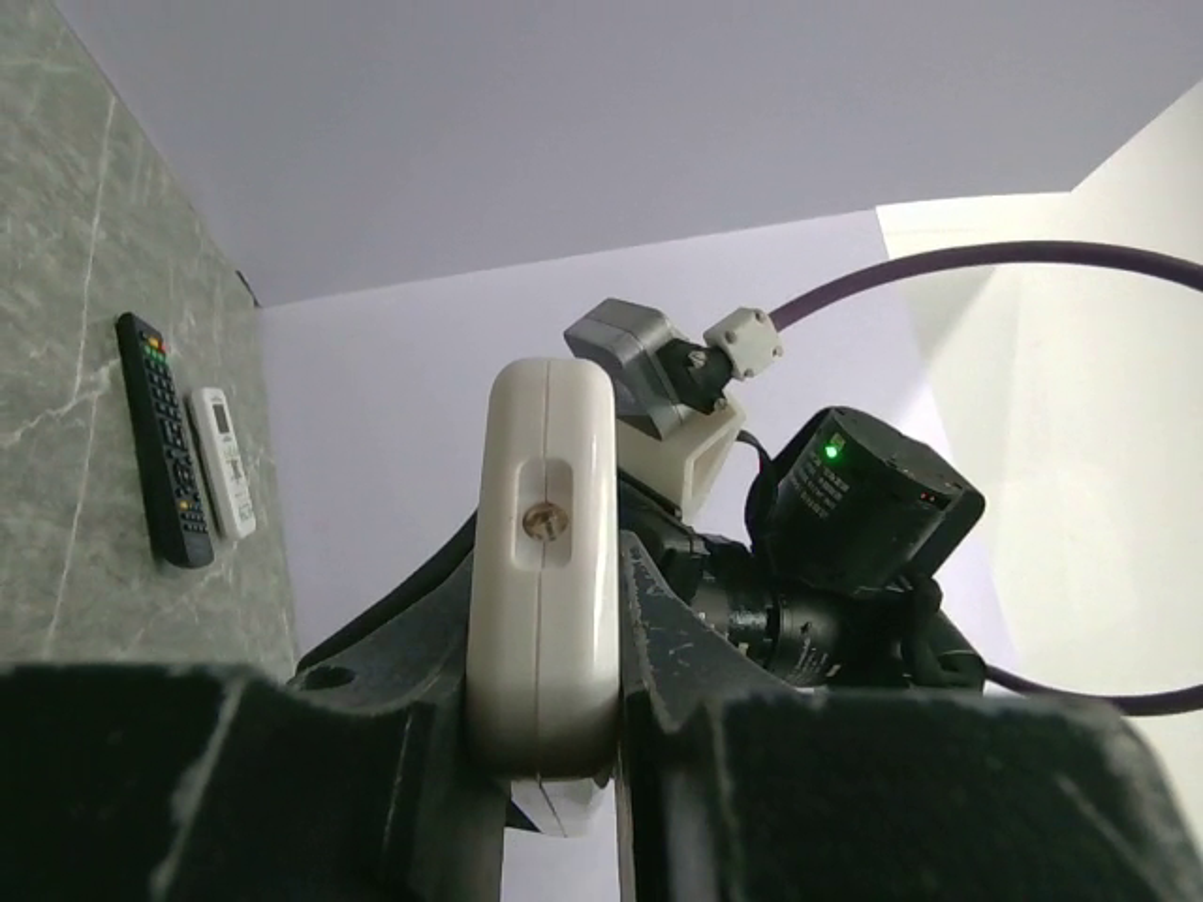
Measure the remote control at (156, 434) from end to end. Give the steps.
Real size ≈ 18.6 cm
Edges: (129, 312), (186, 567)
Size in the image = √((186 - 129)² + (567 - 312)²) = 261 px
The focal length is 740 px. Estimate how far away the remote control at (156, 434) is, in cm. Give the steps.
Distance = focal length × real size / size in the image = 740 × 18.6 / 261 = 52.7 cm
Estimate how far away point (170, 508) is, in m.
0.499
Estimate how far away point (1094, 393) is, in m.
1.150
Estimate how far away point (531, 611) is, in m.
0.084
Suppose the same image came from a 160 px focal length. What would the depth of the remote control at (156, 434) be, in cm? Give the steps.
Distance = focal length × real size / size in the image = 160 × 18.6 / 261 = 11.4 cm
